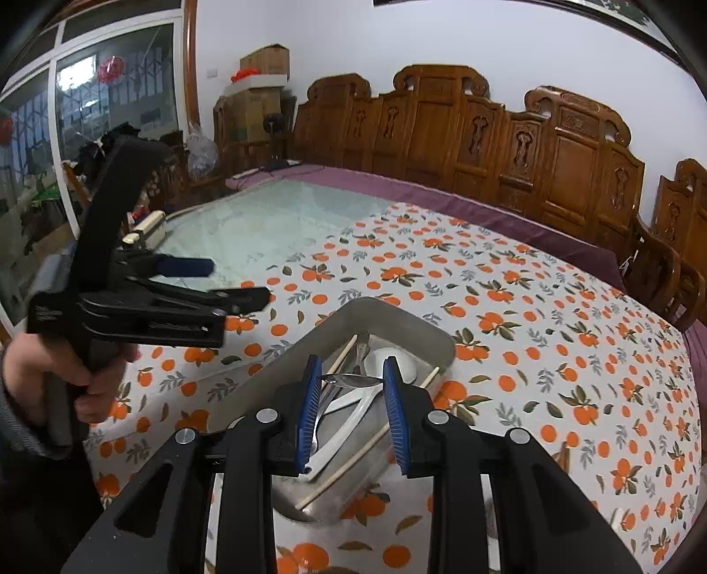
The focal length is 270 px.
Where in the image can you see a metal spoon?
[354,379]

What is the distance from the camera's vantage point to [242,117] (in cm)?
146.6

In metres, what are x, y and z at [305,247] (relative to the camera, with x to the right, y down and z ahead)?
(-0.084, -0.093, 0.488)

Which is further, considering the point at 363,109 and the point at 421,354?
the point at 363,109

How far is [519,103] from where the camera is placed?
80.8cm

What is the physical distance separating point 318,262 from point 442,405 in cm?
29.8

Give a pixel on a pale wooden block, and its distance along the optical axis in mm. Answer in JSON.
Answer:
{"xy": [148, 228], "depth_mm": 487}

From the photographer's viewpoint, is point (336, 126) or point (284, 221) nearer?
point (284, 221)

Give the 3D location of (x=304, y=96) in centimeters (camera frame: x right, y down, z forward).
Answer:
(-34.5, -147.5, 157.0)

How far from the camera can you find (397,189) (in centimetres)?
114.2

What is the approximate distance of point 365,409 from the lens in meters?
0.23

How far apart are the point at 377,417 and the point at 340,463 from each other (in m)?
0.06

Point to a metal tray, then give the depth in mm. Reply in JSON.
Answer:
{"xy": [398, 311], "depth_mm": 274}

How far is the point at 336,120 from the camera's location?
1.44 m

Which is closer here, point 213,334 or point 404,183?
point 213,334

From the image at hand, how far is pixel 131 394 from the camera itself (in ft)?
0.76

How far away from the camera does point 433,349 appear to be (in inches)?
10.23

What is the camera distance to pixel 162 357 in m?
0.28

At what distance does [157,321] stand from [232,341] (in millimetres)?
209

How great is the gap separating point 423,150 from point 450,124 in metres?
0.20
